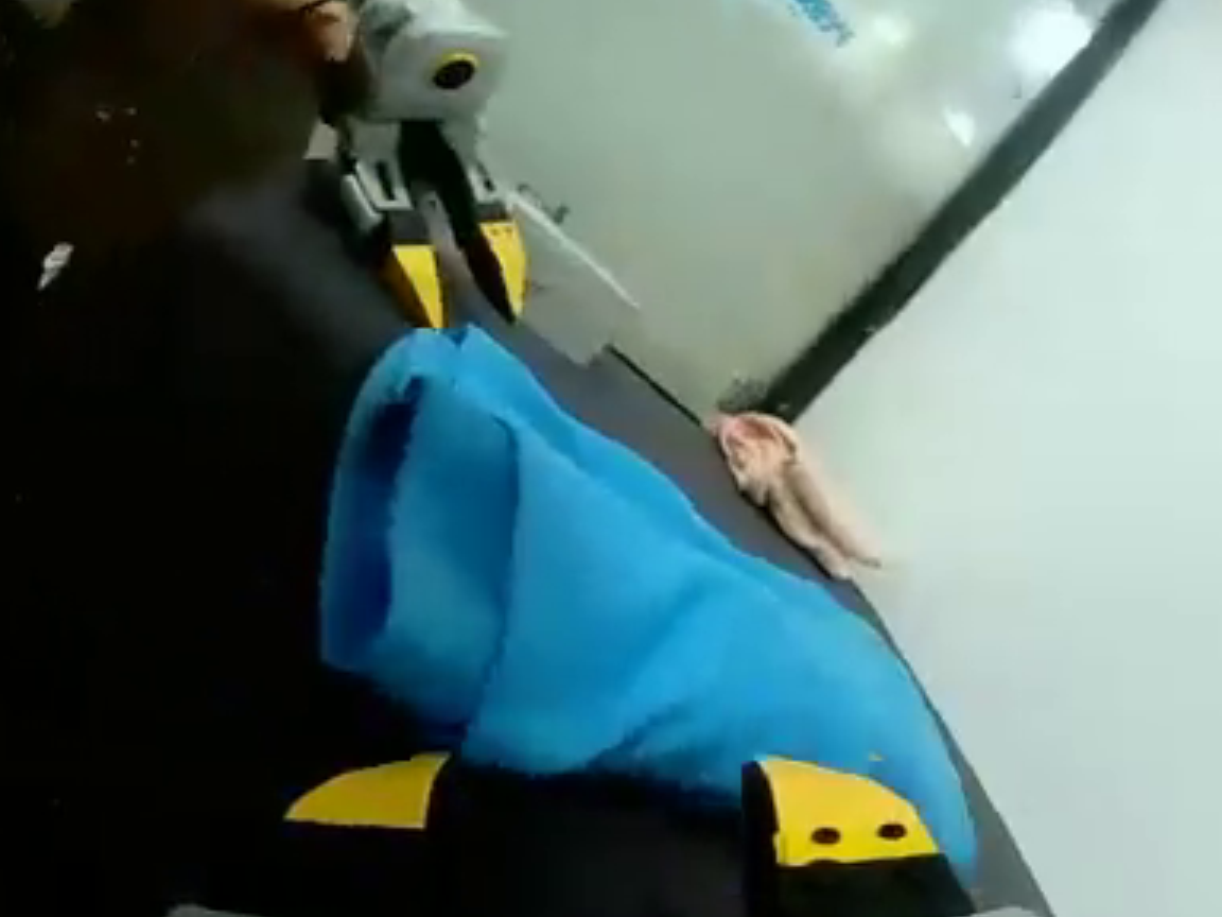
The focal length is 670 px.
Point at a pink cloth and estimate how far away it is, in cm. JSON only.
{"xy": [803, 488], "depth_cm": 60.0}
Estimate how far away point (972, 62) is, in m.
0.791
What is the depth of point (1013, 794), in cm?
46.2
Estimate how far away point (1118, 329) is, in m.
0.607
